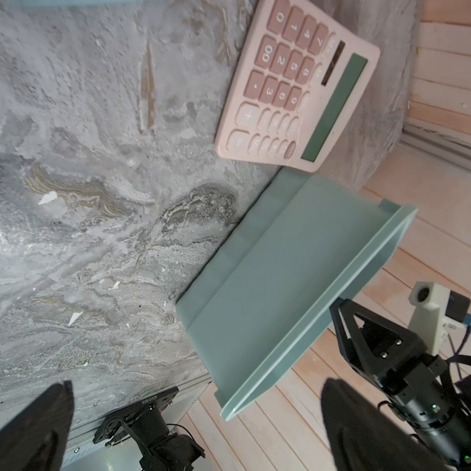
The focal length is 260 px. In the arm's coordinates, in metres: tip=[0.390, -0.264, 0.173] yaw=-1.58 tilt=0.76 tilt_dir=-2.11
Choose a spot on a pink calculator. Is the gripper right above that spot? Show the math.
Pink calculator: at (307, 64)
Going straight down, the gripper lands at: (52, 185)
Offset right in the picture ≈ 0.218 m
Offset up in the picture ≈ 0.036 m
Picture right, in the arm's axes = (cos(yaw), sin(yaw)) = (cos(-1.58), sin(-1.58)) = (-0.009, -1.000)
Picture up, in the arm's axes = (-sin(yaw), cos(yaw)) = (1.000, -0.009)
Move = offset right × picture right + offset up × picture up = 0.218 × (-0.009, -1.000) + 0.036 × (1.000, -0.009) = (0.034, -0.218) m
Goal = tip + move = (0.390, -0.264) + (0.034, -0.218) = (0.424, -0.482) m
Length of the move = √(0.034² + (-0.218)²) = 0.221 m
Lined up (within 0.02 m)? 0.221 ≥ 0.02, so no
